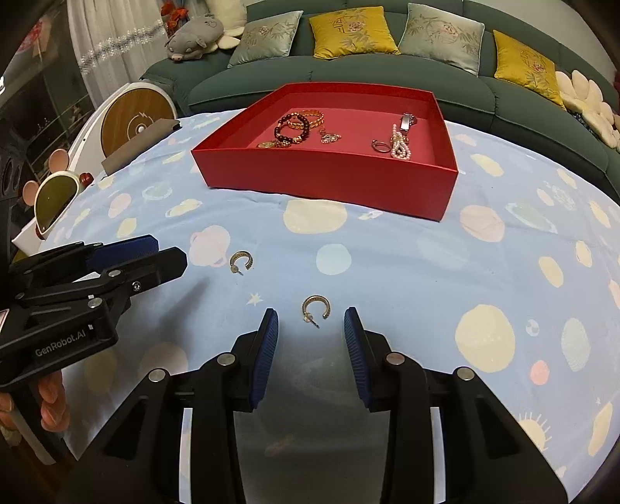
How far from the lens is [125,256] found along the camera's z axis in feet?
0.430

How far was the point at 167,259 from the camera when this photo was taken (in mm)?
117

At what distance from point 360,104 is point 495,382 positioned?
38.6 cm

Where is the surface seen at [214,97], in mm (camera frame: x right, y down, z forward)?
(-459, -735, 895)

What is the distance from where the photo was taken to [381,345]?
0.294 ft

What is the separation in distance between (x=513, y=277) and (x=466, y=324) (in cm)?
6.4

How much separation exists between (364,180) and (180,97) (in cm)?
133.2

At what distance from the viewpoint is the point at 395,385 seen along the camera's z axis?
68mm

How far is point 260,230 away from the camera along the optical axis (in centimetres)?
19.1

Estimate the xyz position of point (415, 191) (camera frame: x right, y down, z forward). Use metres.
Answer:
(0.077, -0.044, 0.160)

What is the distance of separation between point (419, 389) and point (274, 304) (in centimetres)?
10.7

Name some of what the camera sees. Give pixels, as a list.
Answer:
- ring (380, 146)

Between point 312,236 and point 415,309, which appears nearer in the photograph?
point 415,309

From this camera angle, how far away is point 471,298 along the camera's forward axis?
5.15 inches

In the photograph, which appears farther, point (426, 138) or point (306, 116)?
point (306, 116)

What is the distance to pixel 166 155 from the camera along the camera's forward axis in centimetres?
33.4

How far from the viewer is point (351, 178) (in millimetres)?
173
